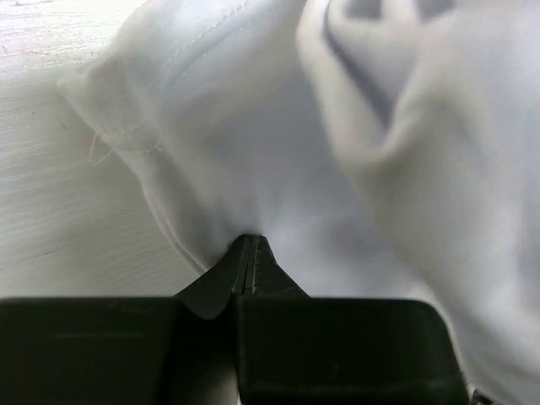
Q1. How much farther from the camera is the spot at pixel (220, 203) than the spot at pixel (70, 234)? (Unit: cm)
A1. 2.1 cm.

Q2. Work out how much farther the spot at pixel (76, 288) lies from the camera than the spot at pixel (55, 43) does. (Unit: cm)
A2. 3.0 cm.

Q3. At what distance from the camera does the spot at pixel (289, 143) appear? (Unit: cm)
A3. 13.6 cm.

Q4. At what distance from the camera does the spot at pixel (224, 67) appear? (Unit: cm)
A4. 11.7 cm.

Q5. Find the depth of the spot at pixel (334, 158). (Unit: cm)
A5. 14.4 cm.

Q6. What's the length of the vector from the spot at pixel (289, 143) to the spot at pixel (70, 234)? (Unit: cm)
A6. 8.8 cm.

